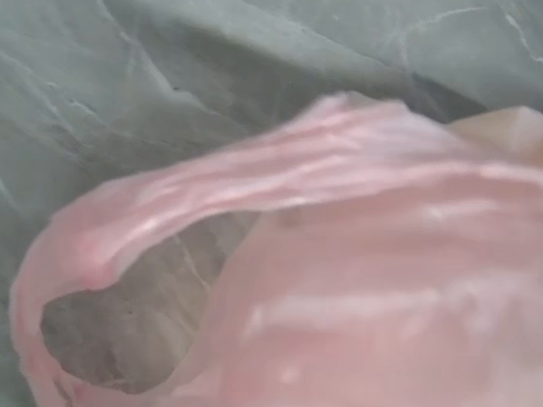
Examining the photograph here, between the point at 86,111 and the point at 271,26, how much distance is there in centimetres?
9.7

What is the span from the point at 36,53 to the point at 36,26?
10 mm

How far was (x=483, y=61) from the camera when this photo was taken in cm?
27.6

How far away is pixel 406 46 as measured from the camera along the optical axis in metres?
0.246

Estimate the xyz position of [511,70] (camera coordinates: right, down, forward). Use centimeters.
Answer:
(12.7, -6.8, 28.7)

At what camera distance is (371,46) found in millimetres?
233

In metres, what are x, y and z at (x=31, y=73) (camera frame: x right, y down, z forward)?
(-0.088, -0.046, 0.138)

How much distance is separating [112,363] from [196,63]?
0.392ft

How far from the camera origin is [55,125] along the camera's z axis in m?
0.139

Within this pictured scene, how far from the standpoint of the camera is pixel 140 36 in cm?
16.5

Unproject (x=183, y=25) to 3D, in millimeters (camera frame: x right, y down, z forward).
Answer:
(-38, -71, 177)

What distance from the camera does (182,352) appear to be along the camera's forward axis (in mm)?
149

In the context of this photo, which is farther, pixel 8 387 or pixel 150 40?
pixel 150 40

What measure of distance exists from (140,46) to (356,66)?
0.109m

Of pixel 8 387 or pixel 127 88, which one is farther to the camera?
pixel 127 88

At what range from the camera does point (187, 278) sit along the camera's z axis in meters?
0.155

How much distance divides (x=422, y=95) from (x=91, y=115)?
172 mm

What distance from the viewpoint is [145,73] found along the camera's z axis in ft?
0.534

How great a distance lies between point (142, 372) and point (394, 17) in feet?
0.687

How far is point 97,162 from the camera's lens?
0.475ft
